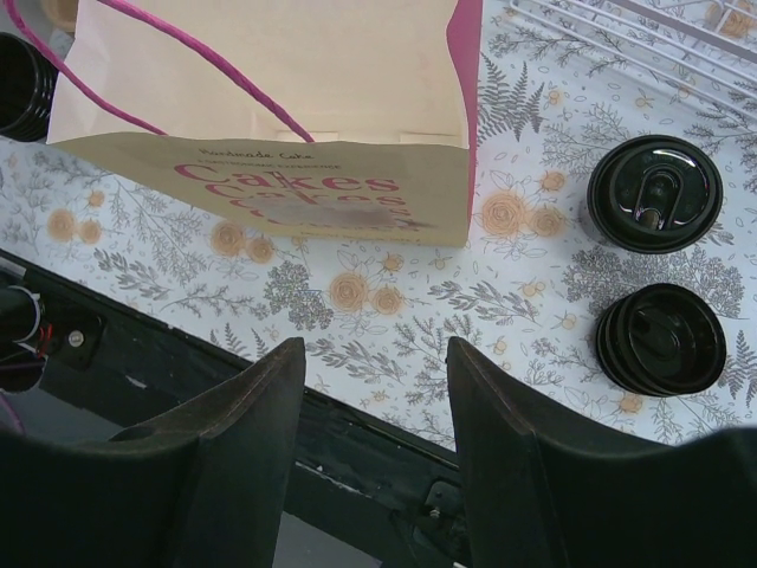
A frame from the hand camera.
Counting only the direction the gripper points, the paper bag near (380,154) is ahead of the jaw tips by 4.1 in.
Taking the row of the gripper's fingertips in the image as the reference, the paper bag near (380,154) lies above it.
